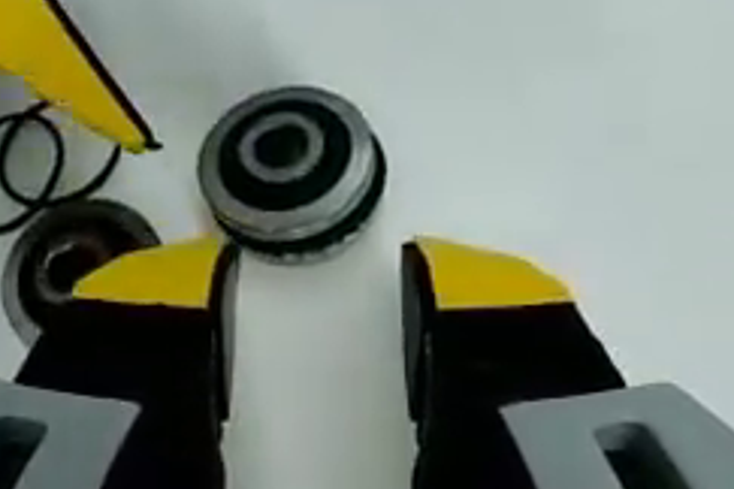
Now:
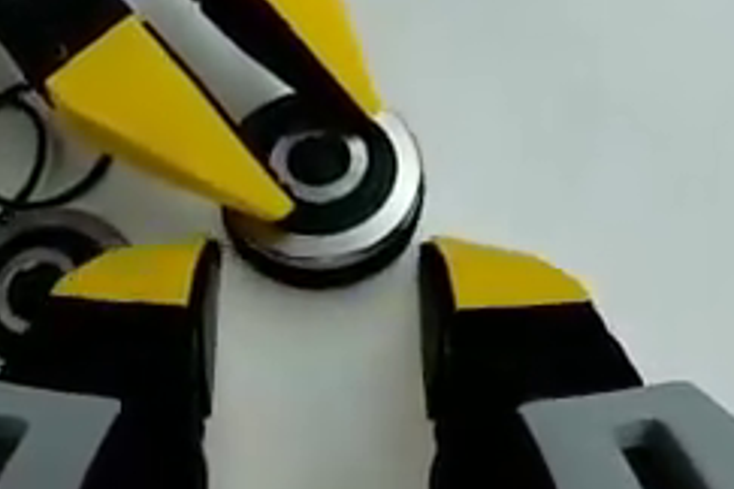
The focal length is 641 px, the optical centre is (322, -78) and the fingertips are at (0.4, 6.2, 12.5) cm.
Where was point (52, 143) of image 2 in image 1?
[68, 147]
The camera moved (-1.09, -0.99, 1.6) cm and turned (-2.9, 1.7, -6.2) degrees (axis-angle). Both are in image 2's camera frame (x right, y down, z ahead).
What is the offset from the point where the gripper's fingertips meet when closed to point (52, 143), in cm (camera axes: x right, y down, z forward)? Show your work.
Match in image 1: (68, 147)
Lens distortion: significant, but it mostly cancels in the depth
Without the rotation = (68, 147) rotated by (2.9, -1.7, 6.2) degrees = (29, 84)
Parallax in y = 84 − 143 = -59 px
Pixels from centre = 84 − (-78) = 162 px
Depth = (focal length × move down − pixels from centre × move ahead) ÷ parallax = (641 × (-0.99) − 162 × 1.6) ÷ (-59) = (-634.59 − 259.2) ÷ (-59) = -893.79 ÷ (-59) = 15.1 cm
Right of the camera ≈ -7.1 cm
Down from the camera ≈ 5.8 cm
Offset = (right, down, depth) − fingertips = (-7.1, 5.8, 15.1) − (0.4, 6.2, 12.5) = (-7.5, -0.4, 2.6) cm
Would the fingertips close on that exact spot? no
